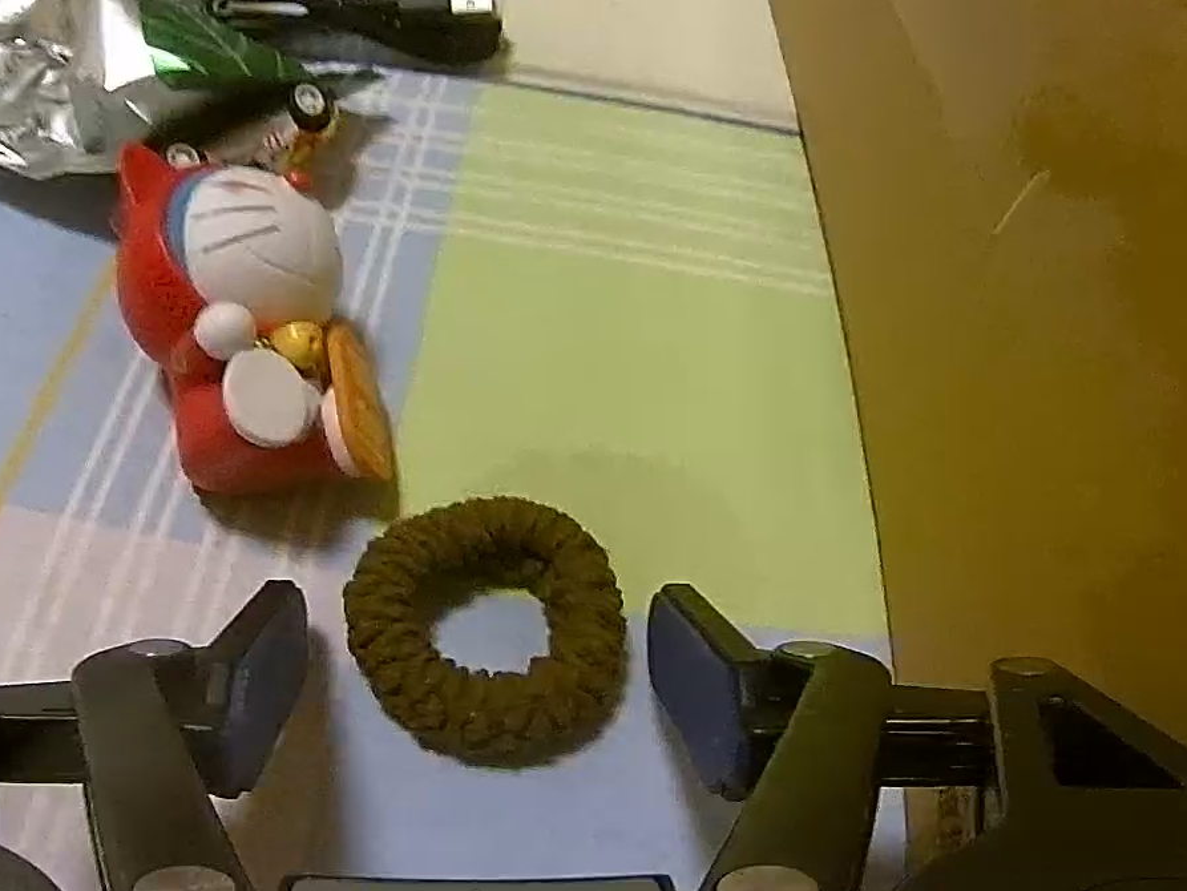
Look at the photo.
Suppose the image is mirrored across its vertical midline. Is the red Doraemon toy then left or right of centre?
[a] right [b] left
[a] right
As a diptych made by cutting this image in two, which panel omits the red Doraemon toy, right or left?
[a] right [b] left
[a] right
